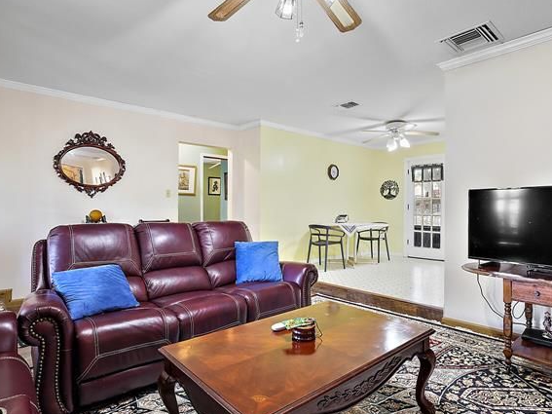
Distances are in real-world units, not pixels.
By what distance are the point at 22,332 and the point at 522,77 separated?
3888mm

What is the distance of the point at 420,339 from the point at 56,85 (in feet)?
14.8

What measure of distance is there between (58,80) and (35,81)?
28 cm

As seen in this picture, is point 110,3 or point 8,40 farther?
point 8,40

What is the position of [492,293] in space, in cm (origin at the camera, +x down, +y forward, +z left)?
(76, 287, -188)

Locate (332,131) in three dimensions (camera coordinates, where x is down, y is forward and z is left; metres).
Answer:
(-1.40, 6.25, -1.06)

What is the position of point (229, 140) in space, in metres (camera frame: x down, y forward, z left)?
(-1.17, 5.84, 0.84)

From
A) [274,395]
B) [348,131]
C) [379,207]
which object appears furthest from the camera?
[379,207]

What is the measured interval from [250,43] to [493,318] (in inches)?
125

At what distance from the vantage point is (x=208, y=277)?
2.85 metres

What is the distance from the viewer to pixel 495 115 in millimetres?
2912

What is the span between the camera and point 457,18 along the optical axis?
8.26 ft

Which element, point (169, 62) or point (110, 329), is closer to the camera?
point (110, 329)

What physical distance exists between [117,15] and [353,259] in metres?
5.40

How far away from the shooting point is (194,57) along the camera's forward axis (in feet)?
10.4

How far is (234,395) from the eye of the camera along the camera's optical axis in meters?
1.15

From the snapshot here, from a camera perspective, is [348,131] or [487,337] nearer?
[487,337]

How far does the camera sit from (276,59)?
3.22 meters

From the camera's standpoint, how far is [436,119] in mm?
5287

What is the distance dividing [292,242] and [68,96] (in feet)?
13.2

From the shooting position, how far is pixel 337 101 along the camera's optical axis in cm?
448

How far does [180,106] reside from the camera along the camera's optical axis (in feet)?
15.4

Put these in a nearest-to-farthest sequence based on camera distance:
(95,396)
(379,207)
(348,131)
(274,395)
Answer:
1. (274,395)
2. (95,396)
3. (348,131)
4. (379,207)
